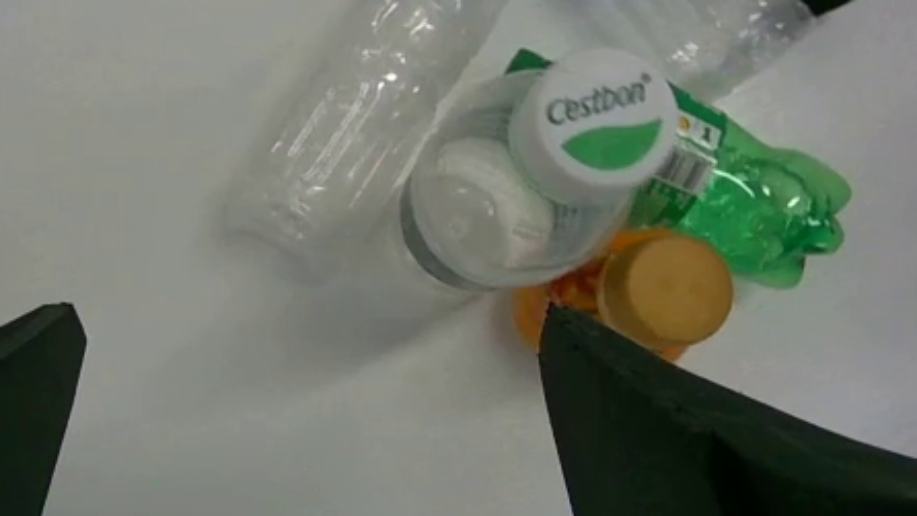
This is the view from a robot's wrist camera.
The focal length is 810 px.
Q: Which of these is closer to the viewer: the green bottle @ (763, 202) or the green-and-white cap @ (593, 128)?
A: The green-and-white cap, I think.
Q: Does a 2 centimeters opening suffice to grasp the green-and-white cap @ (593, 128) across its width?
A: no
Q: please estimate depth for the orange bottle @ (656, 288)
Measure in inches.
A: The depth is 10.9 inches.
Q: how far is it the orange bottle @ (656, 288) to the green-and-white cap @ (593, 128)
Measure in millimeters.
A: The distance is about 129 millimeters.
